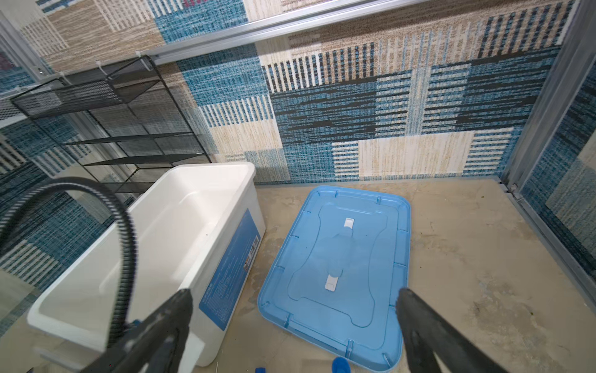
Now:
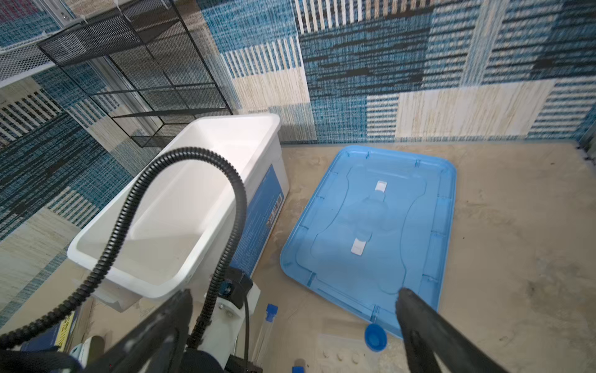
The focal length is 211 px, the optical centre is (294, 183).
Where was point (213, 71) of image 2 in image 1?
[191, 121]
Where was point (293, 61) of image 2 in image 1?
[265, 114]
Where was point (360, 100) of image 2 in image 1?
[326, 146]
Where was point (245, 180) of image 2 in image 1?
[223, 226]
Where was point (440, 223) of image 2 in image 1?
[400, 254]
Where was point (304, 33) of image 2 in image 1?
[274, 92]
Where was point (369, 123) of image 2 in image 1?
[335, 165]
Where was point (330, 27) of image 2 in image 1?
[296, 88]
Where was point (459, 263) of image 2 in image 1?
[419, 290]
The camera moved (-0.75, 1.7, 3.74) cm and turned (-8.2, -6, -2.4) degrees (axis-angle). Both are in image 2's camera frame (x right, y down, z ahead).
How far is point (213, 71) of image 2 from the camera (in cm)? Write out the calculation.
In image 1: (191, 121)
Lens distortion: small, but non-square pixels can throw off triangulation
Depth ≈ 57.5 cm
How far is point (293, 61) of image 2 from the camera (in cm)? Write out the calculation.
In image 1: (265, 114)
Lens distortion: small, but non-square pixels can throw off triangulation
Depth ≈ 49.7 cm
